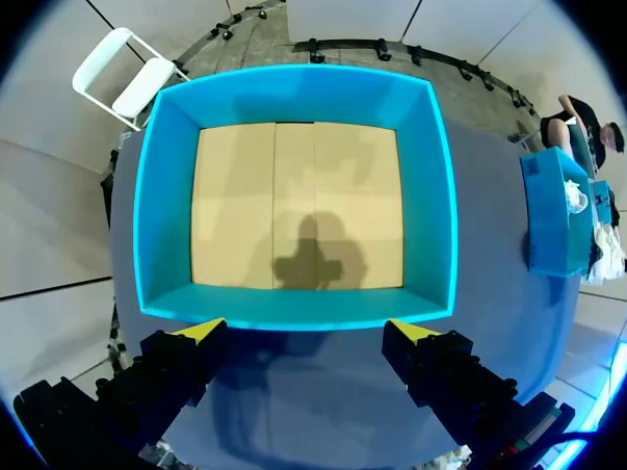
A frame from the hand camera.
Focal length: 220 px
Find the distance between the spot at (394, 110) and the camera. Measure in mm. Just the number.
287
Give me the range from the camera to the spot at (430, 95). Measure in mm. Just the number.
212
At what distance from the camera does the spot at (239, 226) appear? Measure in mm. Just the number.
335
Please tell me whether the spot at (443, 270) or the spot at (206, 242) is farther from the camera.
spot at (206, 242)
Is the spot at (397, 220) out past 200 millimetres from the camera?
Yes.
